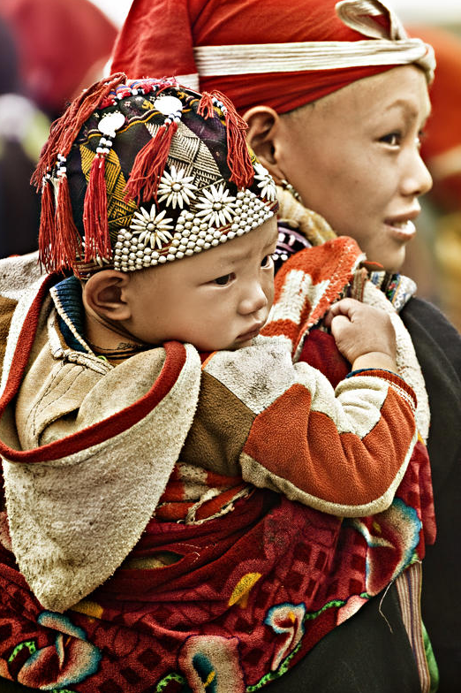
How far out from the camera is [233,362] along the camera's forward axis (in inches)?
93.3

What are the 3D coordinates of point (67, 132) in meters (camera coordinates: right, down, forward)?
(-0.24, -0.32, 2.35)

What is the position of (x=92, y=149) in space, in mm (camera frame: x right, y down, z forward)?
(-201, -286, 2302)

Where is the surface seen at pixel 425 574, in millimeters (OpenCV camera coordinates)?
(381, 446, 3091)

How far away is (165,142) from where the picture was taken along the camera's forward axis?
7.41 feet

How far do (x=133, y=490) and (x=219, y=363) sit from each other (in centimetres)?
26

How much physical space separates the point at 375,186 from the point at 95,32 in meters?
3.46

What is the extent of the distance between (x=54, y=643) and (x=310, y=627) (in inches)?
16.4

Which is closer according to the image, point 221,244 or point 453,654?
point 221,244

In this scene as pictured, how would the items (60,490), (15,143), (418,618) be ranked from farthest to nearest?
(15,143) → (418,618) → (60,490)

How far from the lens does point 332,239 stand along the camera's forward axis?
3.13m

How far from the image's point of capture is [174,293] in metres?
2.36

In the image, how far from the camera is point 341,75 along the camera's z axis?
3111mm

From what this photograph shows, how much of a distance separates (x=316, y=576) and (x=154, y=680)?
318mm

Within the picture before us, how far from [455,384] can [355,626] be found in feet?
2.24

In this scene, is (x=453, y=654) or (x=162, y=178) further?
(x=453, y=654)

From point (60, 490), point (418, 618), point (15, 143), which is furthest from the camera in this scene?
point (15, 143)

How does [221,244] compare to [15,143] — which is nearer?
[221,244]

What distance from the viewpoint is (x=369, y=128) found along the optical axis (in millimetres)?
3144

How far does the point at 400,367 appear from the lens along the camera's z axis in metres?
2.95

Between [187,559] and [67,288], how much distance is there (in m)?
0.54

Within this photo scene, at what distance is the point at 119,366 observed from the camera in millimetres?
2312

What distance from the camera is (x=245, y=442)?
7.49ft
